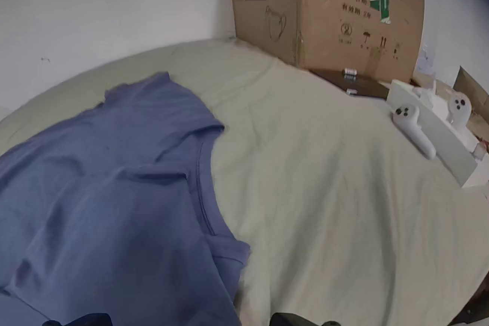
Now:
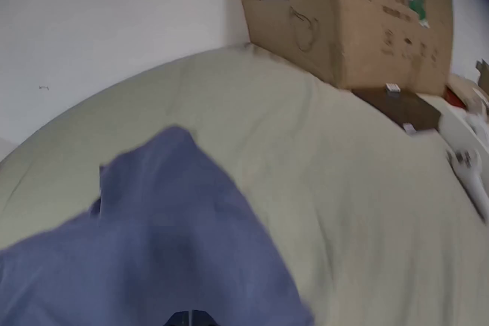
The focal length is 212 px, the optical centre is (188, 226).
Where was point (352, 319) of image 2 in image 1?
[278, 179]
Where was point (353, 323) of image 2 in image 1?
[280, 181]
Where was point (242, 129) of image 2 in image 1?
[207, 84]
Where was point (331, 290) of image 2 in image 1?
[259, 160]
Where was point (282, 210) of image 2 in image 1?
[226, 121]
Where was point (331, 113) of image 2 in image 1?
[282, 79]
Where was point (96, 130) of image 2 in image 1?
[92, 90]
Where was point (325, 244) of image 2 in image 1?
[256, 138]
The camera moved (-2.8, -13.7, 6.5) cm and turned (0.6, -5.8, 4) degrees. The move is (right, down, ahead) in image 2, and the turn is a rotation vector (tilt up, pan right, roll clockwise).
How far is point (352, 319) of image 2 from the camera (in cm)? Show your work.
In image 1: (278, 179)
Lens distortion: too large to triangulate
Depth by eye ~ 13.6 cm
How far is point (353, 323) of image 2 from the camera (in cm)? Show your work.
In image 1: (280, 181)
Lens distortion: too large to triangulate
Depth by eye ~ 13.4 cm
